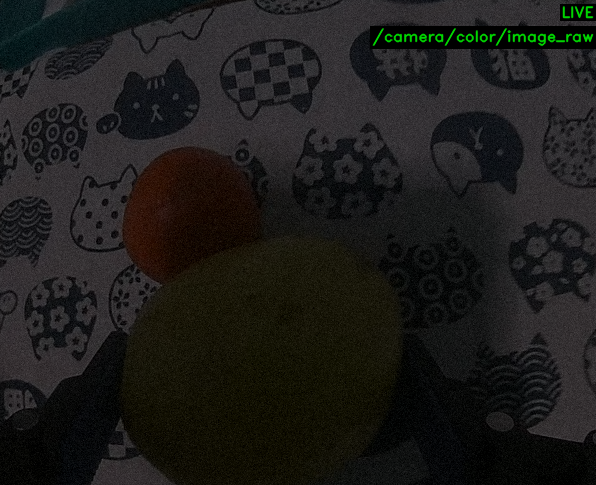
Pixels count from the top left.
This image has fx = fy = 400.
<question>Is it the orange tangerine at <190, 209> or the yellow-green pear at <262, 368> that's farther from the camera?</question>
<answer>The orange tangerine.</answer>
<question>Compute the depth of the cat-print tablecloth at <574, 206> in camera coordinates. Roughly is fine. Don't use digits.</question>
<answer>Thirteen centimetres.</answer>
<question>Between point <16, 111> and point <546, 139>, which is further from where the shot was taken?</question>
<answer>Point <16, 111>.</answer>
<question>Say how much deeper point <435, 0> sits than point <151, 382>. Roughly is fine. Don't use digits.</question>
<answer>Six centimetres.</answer>
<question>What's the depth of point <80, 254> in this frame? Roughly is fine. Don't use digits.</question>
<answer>Fifteen centimetres.</answer>
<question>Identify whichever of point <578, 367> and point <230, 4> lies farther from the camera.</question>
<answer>Point <230, 4>.</answer>
